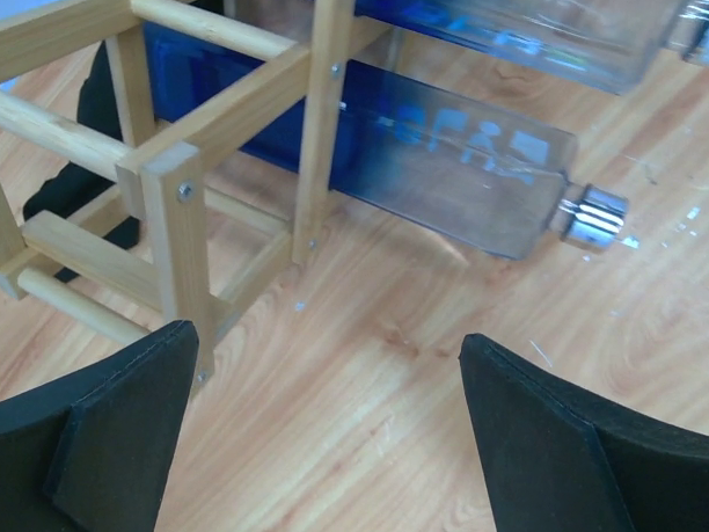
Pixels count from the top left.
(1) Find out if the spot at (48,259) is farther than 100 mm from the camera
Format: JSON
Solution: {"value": true}
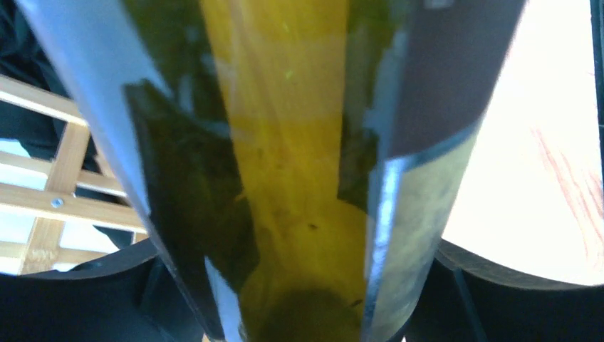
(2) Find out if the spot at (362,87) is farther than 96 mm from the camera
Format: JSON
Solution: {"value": false}
